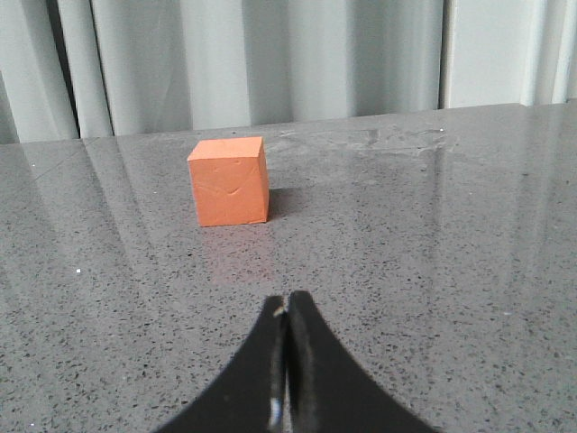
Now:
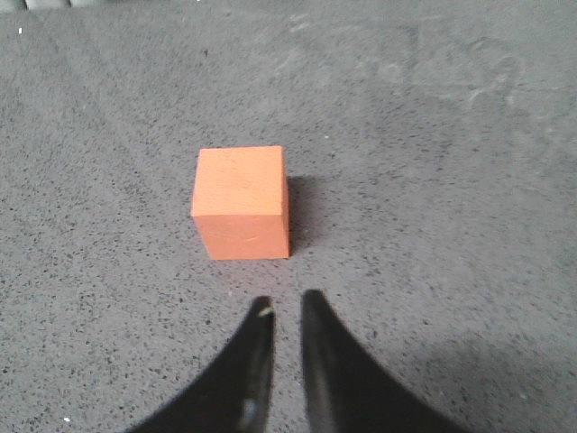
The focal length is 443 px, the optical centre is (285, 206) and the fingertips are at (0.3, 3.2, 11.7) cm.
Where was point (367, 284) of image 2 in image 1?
[333, 229]
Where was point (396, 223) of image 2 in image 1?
[358, 202]
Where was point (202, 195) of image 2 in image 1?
[197, 152]
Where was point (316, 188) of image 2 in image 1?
[294, 192]
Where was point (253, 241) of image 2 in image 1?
[235, 195]
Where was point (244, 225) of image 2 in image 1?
[227, 172]
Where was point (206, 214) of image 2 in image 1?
[197, 158]
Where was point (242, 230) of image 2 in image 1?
[226, 180]
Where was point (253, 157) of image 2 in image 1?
[240, 141]
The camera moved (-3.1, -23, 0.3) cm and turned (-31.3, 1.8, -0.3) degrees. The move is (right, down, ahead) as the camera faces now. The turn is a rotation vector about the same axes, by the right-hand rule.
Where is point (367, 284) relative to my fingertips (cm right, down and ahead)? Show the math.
Same point in image 1: (333, 229)
Lens distortion: small
With the camera's turn undone = (333, 229) rotated by (31.3, -1.8, 0.3) degrees = (325, -32)
Disparity in y = -32 − 284 = -316 px
Pixels from centre = -32 − 206 = -238 px
Depth = (focal length × move down − pixels from centre × move ahead) ÷ disparity = (443 × (-23) − (-238) × 0.3) ÷ (-316) = (-10189 − (-71.4)) ÷ (-316) = -10117.6 ÷ (-316) = 32.0 cm
Right of the camera = (x − centre x) × depth ÷ focal length = (367 − 285) × 32.0 ÷ 443 = 5.9 cm
Down from the camera = (y − centre y) × depth ÷ focal length = (284 − 206) × 32.0 ÷ 443 = 5.6 cm
From the fingertips = (right, down, depth) − fingertips = (5.9, 5.6, 32.0) − (0.3, 3.2, 11.7) = (5.6, 2.4, 20.3) cm
Would closing now pinch that exact spot? no
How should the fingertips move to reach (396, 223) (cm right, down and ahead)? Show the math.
Same point in image 1: (358, 202)
Lens distortion: small
With the camera's turn undone = (358, 202) rotated by (31.3, -1.8, 0.3) degrees = (356, -68)
Disparity in y = -68 − 223 = -291 px
Pixels from centre = -68 − 206 = -274 px
Depth = (focal length × move down − pixels from centre × move ahead) ÷ disparity = (443 × (-23) − (-274) × 0.3) ÷ (-291) = (-10189 − (-82.2)) ÷ (-291) = -10106.8 ÷ (-291) = 34.7 cm
Right of the camera = (x − centre x) × depth ÷ focal length = (396 − 285) × 34.7 ÷ 443 = 8.7 cm
Down from the camera = (y − centre y) × depth ÷ focal length = (223 − 206) × 34.7 ÷ 443 = 1.3 cm
From the fingertips = (right, down, depth) − fingertips = (8.7, 1.3, 34.7) − (0.3, 3.2, 11.7) = (8.4, -1.9, 23.0) cm
Would closing now pinch that exact spot? no
